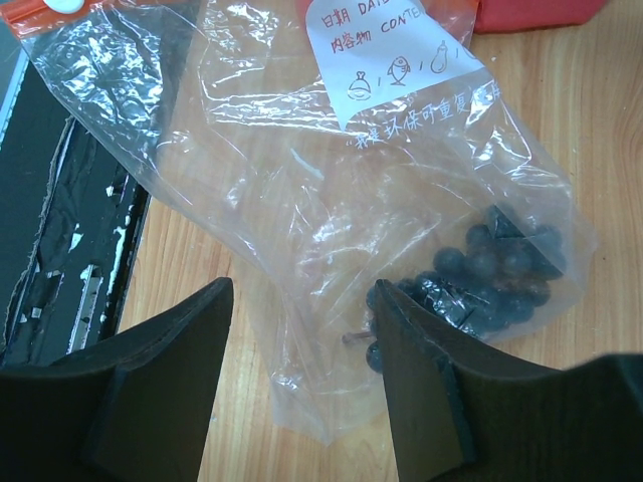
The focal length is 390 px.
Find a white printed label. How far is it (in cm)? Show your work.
Position in the image: (392, 60)
Endpoints: (319, 69), (433, 19)
Size in pixels = sqrt((433 - 319)^2 + (69 - 19)^2) = 124 px
Actual size: about 5.1 cm
Depth = focal length * actual size / size in pixels = 390 * 5.1 / 124 = 16.0 cm
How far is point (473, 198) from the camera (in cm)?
26.6
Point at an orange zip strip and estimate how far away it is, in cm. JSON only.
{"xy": [30, 15], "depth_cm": 15.5}
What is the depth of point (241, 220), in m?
0.278
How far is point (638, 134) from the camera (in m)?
0.270
